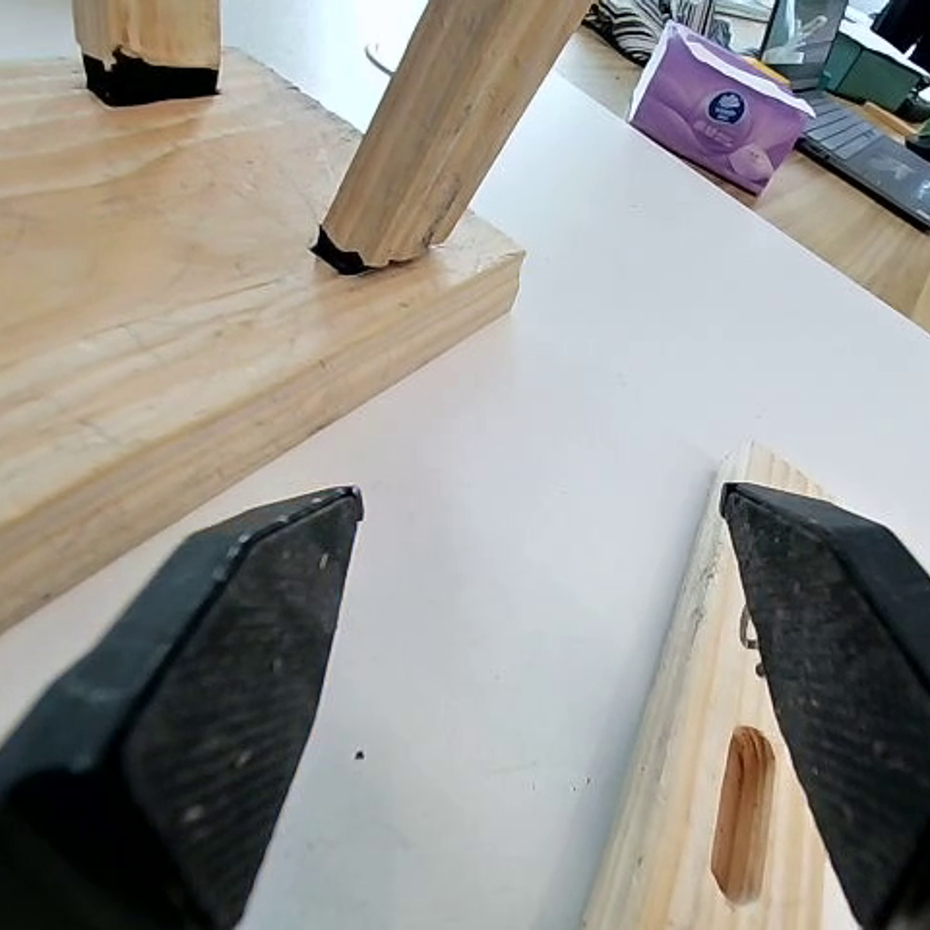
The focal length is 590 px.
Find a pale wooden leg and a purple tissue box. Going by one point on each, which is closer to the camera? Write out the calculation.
Pale wooden leg: at (479, 57), depth ~ 12.5 cm
Purple tissue box: at (704, 105), depth ~ 43.7 cm
Comparison: 12.5 < 43.7
Answer: pale wooden leg
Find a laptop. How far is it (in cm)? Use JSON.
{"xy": [841, 140], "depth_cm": 69.0}
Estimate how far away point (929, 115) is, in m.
1.126
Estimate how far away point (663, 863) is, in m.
0.106
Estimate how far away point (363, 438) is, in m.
0.164
